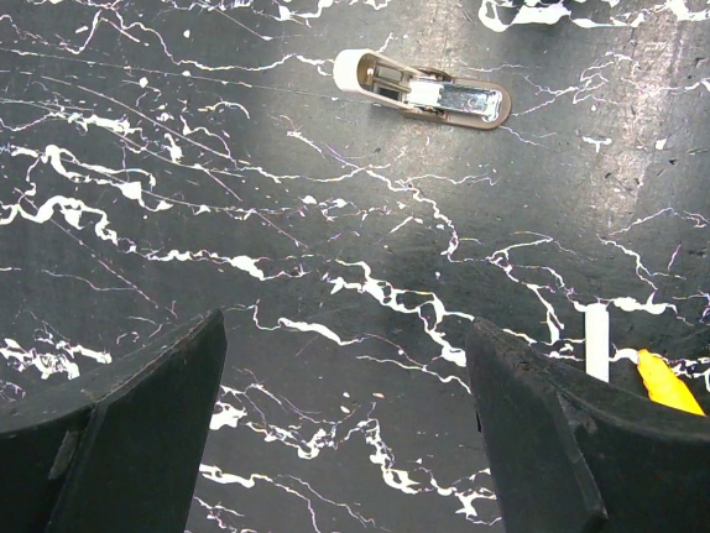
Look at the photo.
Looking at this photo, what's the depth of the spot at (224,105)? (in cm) 34.1 centimeters
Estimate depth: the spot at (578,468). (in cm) 7.7 centimeters
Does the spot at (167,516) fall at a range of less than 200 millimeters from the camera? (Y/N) Y
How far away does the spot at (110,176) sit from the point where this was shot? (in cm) 37.2 centimeters
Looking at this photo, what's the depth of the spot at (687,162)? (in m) 0.281 meters
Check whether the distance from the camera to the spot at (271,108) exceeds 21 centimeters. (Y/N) Y
